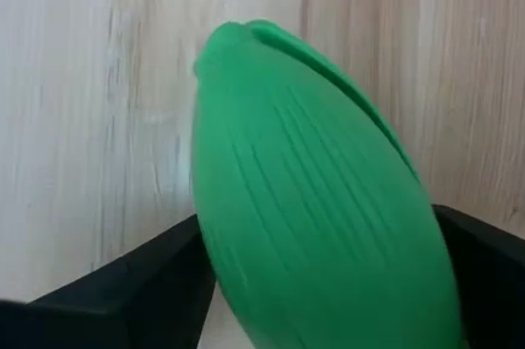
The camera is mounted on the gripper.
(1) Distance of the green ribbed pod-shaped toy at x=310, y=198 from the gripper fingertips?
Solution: 4.0 cm
